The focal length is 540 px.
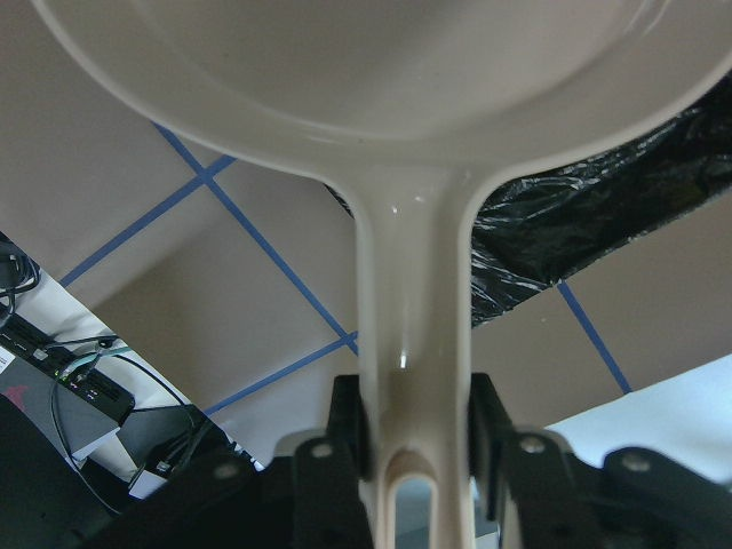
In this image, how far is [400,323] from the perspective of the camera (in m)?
0.152

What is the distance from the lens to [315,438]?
11.5 cm

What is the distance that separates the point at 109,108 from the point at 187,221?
0.127 meters

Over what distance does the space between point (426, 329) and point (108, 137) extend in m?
0.480

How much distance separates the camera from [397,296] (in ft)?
0.499

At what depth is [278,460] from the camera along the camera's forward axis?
4.28 inches

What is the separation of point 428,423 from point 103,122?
1.606 ft

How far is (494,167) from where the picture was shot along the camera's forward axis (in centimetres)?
15.8

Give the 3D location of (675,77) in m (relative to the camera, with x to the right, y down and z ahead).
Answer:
(0.093, -0.061, 0.166)

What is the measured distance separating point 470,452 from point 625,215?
0.340m

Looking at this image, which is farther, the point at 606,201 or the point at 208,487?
the point at 606,201

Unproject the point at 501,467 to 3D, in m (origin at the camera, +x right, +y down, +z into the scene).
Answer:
(0.026, 0.040, 0.111)

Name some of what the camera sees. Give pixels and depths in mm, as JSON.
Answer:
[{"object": "beige dustpan", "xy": [389, 103], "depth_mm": 202}]

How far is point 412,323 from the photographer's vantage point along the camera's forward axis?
0.497 ft

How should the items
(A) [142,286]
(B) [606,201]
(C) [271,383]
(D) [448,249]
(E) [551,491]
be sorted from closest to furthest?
(E) [551,491] → (D) [448,249] → (B) [606,201] → (A) [142,286] → (C) [271,383]

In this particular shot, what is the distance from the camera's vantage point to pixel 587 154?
0.530 ft

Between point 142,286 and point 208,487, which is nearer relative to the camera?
point 208,487

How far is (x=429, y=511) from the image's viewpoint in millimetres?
153
